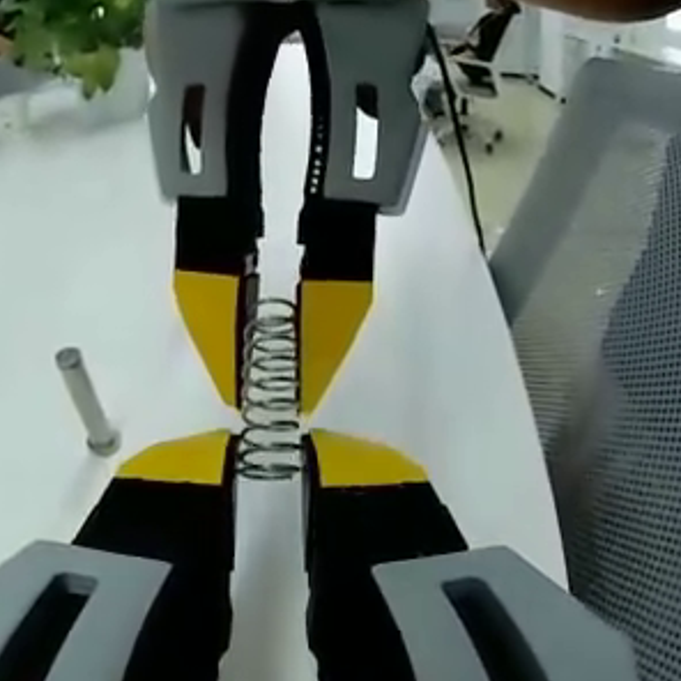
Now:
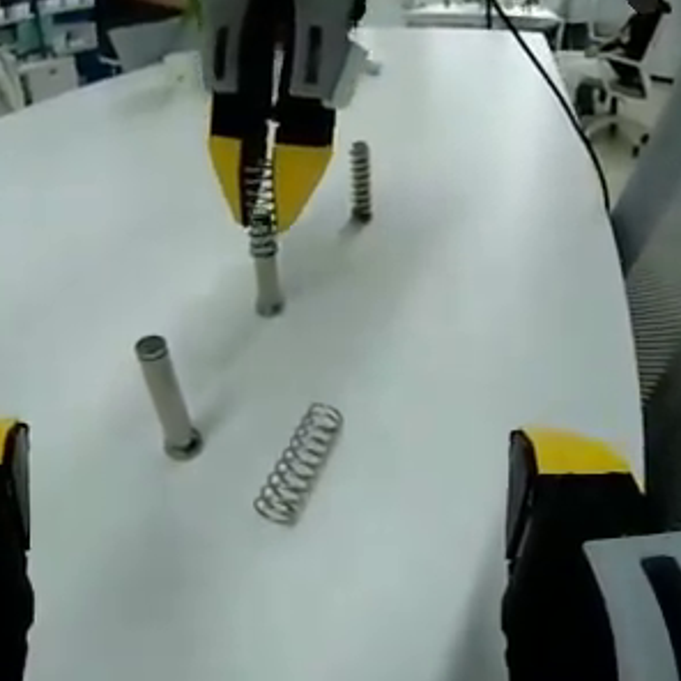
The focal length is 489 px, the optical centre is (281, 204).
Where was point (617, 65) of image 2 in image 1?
[467, 67]
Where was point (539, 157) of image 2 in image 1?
hidden
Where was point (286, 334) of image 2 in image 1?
hidden
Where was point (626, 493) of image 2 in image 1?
on the gripper
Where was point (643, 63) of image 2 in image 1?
[493, 63]
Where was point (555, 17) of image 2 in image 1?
hidden
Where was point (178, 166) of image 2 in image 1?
[0, 239]
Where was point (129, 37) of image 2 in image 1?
out of view
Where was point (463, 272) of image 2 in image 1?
hidden
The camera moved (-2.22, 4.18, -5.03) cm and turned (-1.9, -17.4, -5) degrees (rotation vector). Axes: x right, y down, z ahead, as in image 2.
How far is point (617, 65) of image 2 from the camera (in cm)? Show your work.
In image 1: (467, 67)
Lens distortion: too large to triangulate
Estimated depth ≈ 268.0 cm
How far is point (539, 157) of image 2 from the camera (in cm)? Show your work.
In image 1: hidden, so can't triangulate
Estimated depth ≈ 44.7 cm
